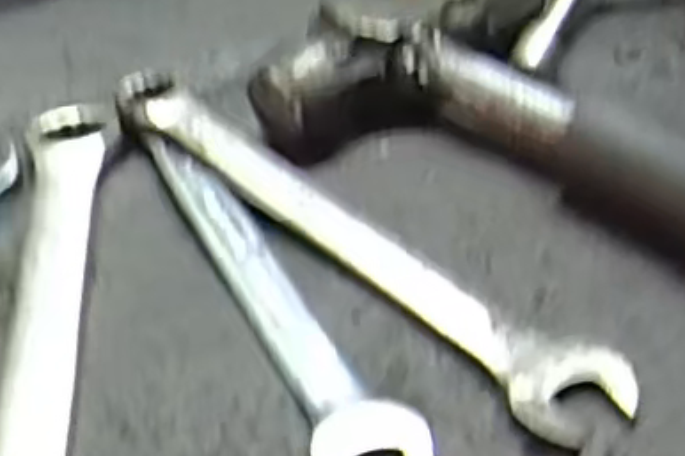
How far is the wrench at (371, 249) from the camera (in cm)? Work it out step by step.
Edge pixels: (117, 100), (634, 418)
Actual size across the view: about 14.8 cm
Size in the image = sqrt((634 - 117)^2 + (418 - 100)^2) = 607 px
Focal length: about 1040 px
Distance = focal length * actual size / size in the image = 1040 * 14.8 / 607 = 25.4 cm
